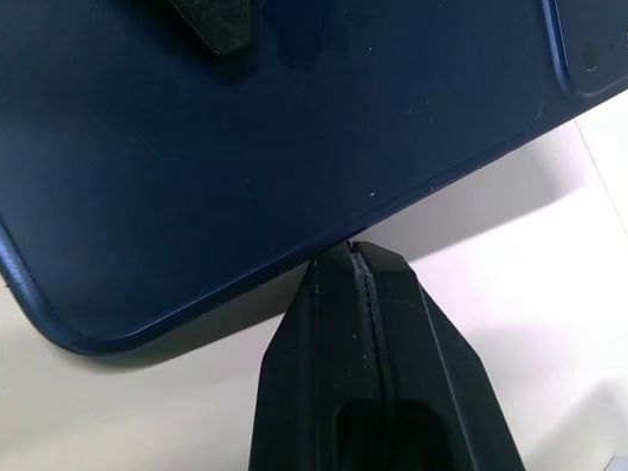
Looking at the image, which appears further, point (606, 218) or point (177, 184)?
point (606, 218)

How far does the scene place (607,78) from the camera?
0.12 m

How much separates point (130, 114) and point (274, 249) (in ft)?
0.11

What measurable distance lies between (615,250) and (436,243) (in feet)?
0.33

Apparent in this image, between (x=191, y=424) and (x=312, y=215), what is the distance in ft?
0.14

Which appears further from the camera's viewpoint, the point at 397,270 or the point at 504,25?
the point at 504,25

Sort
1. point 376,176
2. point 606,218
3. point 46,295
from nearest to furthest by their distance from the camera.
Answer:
1. point 46,295
2. point 376,176
3. point 606,218

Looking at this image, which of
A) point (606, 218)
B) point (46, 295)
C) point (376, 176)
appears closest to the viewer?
point (46, 295)

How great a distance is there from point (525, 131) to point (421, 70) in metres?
0.04

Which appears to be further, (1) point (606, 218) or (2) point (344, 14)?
(1) point (606, 218)

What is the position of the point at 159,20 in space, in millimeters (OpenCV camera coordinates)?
(-25, -35, 74)

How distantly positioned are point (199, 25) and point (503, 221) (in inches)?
4.28

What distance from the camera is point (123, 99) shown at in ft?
0.25

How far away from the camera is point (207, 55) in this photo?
7.8cm

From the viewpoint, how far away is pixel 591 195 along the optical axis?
185mm

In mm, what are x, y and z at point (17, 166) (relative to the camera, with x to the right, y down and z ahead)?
(-45, -11, 70)

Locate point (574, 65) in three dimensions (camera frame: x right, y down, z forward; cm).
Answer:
(6.5, -4.2, 11.6)

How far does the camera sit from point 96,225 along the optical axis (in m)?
0.08

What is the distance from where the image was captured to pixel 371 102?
0.301ft

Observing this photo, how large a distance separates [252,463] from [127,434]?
36 millimetres

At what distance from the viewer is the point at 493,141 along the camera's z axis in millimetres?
111

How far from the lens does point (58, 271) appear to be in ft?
0.24

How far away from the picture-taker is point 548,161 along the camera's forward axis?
0.18 m
